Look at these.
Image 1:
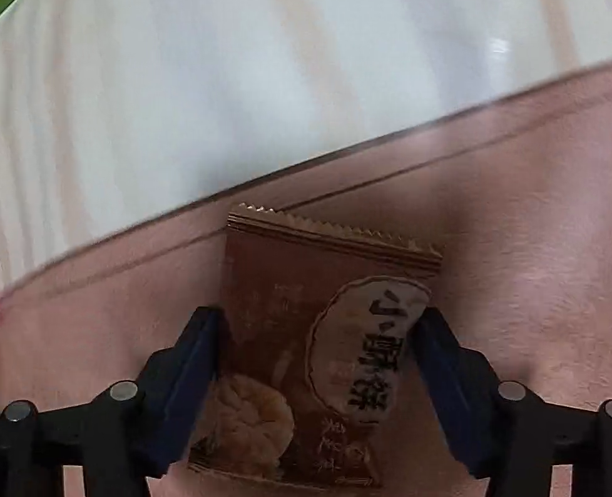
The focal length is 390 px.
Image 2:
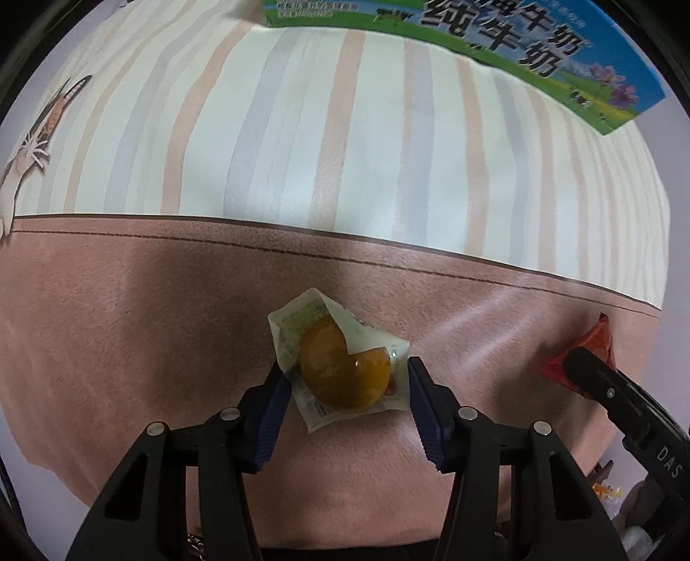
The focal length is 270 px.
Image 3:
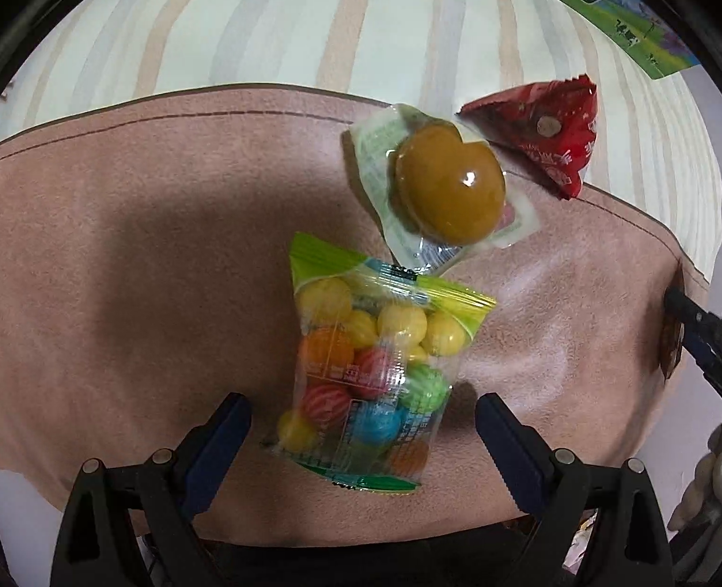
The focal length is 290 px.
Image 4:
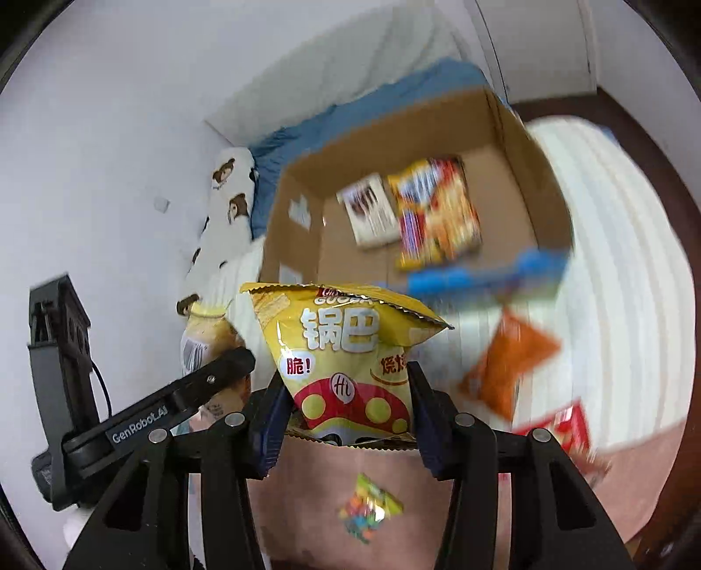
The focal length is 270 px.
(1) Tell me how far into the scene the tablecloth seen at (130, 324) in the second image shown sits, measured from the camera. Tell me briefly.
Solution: Approximately 10.9 cm.
